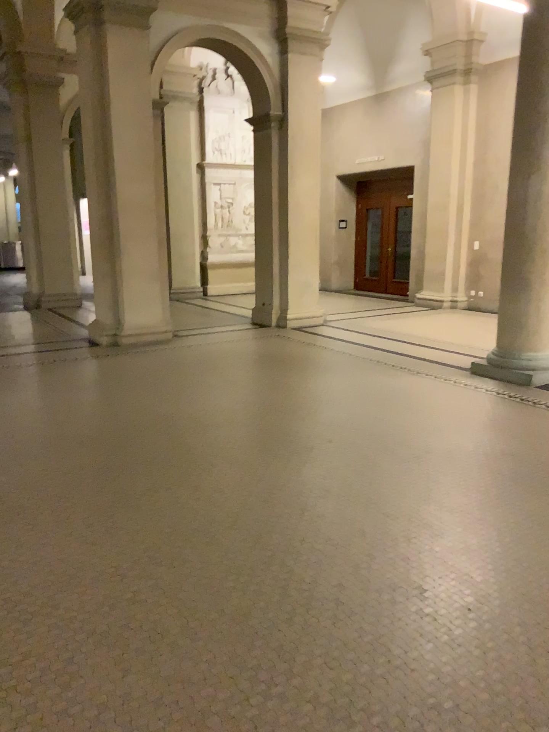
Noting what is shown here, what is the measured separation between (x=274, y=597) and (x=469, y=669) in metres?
0.79

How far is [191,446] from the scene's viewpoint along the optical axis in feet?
13.8

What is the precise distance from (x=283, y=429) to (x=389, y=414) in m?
0.92

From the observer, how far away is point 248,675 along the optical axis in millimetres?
2088

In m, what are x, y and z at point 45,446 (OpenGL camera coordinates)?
(-1.59, -0.61, -4.24)

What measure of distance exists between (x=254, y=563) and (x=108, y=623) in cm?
69

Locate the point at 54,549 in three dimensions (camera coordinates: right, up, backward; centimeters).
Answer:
(-104, -91, -290)

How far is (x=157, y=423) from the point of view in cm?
470

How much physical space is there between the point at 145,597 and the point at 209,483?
1.13 metres

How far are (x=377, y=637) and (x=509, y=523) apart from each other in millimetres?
1211

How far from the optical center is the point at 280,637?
2.27 m

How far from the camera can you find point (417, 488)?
3.54m

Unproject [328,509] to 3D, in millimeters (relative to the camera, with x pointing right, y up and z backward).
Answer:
(300, -816, -3287)

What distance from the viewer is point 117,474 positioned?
3.75 meters

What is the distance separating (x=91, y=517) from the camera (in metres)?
3.20

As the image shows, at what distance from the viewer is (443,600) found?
248 cm

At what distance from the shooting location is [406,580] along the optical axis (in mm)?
2623

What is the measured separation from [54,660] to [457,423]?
11.1 feet
